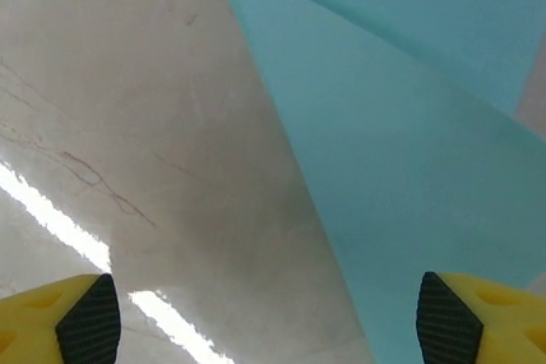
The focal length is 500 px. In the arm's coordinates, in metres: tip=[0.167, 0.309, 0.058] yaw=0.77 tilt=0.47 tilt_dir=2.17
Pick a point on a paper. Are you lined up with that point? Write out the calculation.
Paper: at (420, 58)
Spot straight below the gripper: (252, 236)
Gap right in the picture ≈ 0.048 m
Gap up in the picture ≈ 0.050 m
Picture right, in the arm's axes = (cos(yaw), sin(yaw)) = (cos(0.77), sin(0.77)) = (0.718, 0.696)
Picture up, in the arm's axes = (-sin(yaw), cos(yaw)) = (-0.696, 0.718)
Move = gap right × picture right + gap up × picture up = 0.048 × (0.718, 0.696) + 0.050 × (-0.696, 0.718) = (0.000, 0.069) m
New position = tip + move = (0.167, 0.309) + (0.000, 0.069) = (0.167, 0.378) m
Distance to move = √(0.000² + 0.069²) = 0.069 m
Lined up (within 0.02 m)? 0.069 ≥ 0.02, so no
